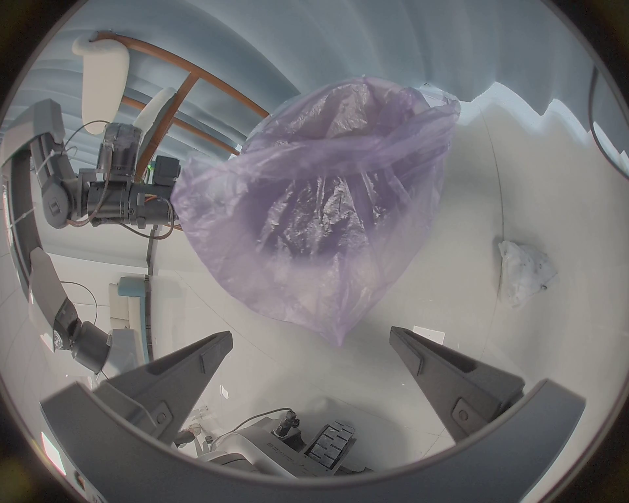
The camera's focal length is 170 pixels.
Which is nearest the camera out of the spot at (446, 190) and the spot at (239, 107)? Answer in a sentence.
For the spot at (446, 190) versus the spot at (239, 107), closer to the camera is the spot at (446, 190).

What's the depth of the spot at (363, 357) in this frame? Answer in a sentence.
From the look of it, the spot at (363, 357) is 30.5 cm from the camera.

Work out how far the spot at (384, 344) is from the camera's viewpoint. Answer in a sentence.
The spot at (384, 344) lies at roughly 28.8 cm from the camera.

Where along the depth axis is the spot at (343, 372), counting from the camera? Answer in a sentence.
From the look of it, the spot at (343, 372) is 32.1 cm from the camera.

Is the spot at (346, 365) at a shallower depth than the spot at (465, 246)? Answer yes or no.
No.

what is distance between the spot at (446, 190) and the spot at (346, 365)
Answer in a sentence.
A string stretched from the spot at (446, 190) to the spot at (346, 365) would measure 41.8 cm.

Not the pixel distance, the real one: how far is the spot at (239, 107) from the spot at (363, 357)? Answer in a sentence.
A string stretched from the spot at (239, 107) to the spot at (363, 357) would measure 81.6 cm.

